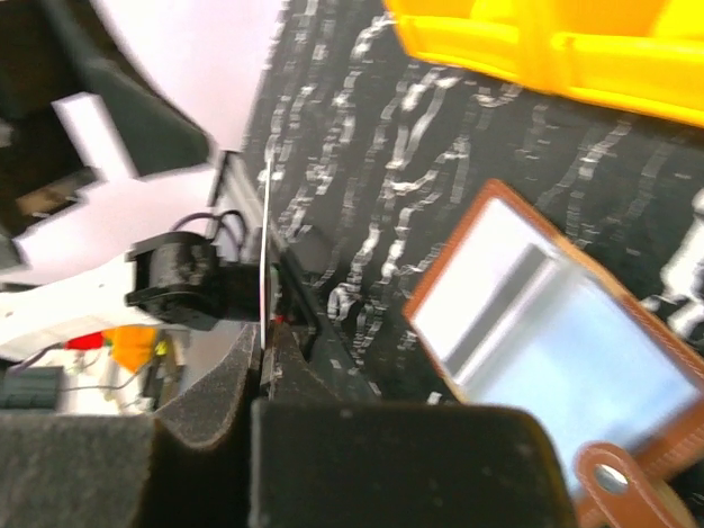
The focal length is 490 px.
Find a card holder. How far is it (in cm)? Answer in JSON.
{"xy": [543, 342], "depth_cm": 22.3}
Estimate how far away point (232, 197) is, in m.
0.725
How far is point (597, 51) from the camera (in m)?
0.176
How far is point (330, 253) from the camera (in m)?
0.436
